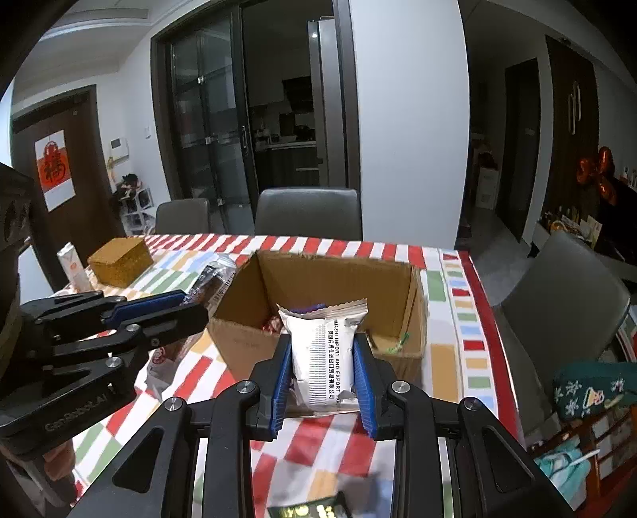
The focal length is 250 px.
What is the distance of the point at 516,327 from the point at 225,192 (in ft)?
6.389

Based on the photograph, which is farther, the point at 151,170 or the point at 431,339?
the point at 151,170

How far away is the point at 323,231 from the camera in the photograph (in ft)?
2.576

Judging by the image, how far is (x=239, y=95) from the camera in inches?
47.55

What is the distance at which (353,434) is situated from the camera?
0.262 meters

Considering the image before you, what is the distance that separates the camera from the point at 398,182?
123.3cm

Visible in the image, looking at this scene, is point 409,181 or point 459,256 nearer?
point 459,256

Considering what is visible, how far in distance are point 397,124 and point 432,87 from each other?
0.296m

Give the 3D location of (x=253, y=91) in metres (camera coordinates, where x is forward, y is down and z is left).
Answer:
(2.802, -2.720, 1.027)

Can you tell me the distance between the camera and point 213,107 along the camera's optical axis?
131.4 cm

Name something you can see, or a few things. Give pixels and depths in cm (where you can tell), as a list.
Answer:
- dark green snack packet (310, 510)
- open cardboard box (247, 295): 33.8 cm
- carton (73, 271)
- small brown box (119, 261): 53.3 cm
- silvery white snack packet (322, 351): 10.5 cm

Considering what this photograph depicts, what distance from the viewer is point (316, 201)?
0.776 metres

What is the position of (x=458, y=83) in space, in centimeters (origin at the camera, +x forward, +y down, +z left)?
(80.4, -95.6, -68.3)

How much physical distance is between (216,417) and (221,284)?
0.298 ft

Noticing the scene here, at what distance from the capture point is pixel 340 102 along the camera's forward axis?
114.6cm

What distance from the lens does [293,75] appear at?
2566 millimetres

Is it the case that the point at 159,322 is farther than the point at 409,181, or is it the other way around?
the point at 409,181

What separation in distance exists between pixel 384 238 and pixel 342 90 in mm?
920
